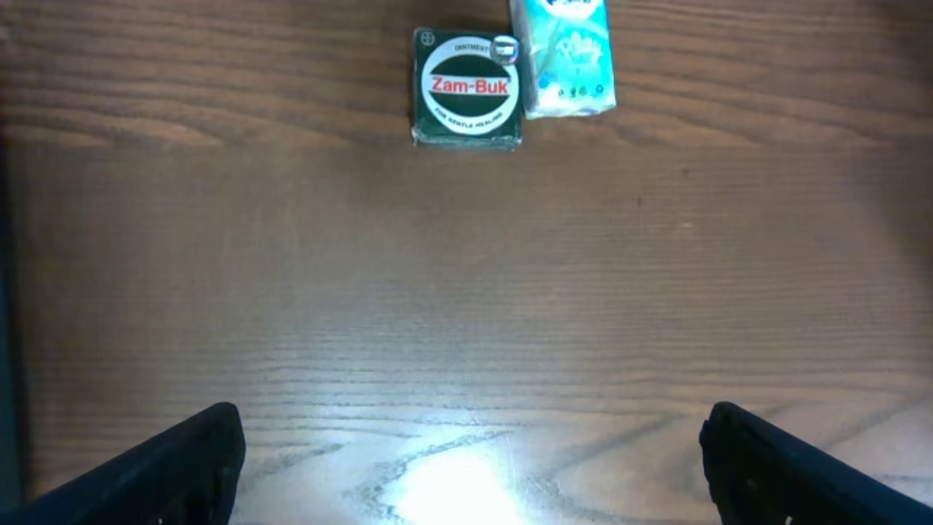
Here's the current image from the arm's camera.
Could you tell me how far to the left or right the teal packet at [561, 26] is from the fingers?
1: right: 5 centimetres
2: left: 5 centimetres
1
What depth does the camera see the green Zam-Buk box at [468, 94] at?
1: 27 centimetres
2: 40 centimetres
1
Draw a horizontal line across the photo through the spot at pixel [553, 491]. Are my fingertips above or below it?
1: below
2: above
2
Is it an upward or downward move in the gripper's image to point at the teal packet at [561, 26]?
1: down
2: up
2
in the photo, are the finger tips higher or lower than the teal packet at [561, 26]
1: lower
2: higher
1
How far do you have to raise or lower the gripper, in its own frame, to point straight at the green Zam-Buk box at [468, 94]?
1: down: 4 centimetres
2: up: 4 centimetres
2
